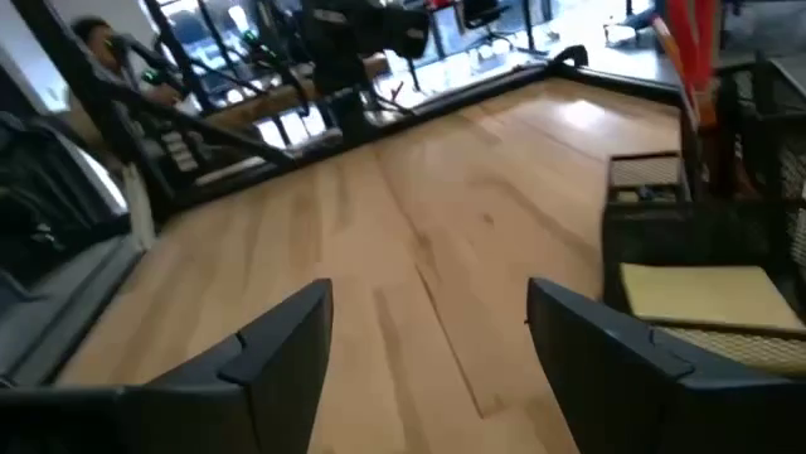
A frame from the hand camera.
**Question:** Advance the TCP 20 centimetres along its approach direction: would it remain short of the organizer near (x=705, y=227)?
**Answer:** no

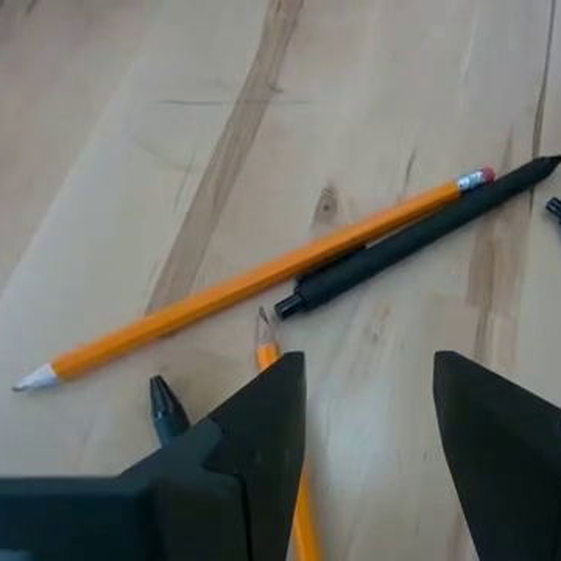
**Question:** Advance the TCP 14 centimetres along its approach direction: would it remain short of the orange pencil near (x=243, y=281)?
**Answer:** no

